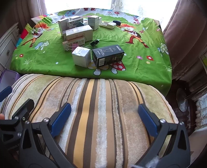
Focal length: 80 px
measured depth of the pink binder clip at (74, 46) (inches)	9
true distance the striped towel-covered cushion at (103, 103) to the silver-white box at (81, 56) (inches)	5
distance from camera to the striped towel-covered cushion at (103, 103) (inches)	4
the black box at (108, 55) depth from viewpoint (inches)	8
the green cartoon cloth at (142, 64) camera distance (inches)	10
distance camera to the black binder clip at (95, 42) (inches)	10
the spot at pixel (44, 106) depth from viewpoint (inches)	4
camera range to the silver-white box at (81, 56) (inches)	7
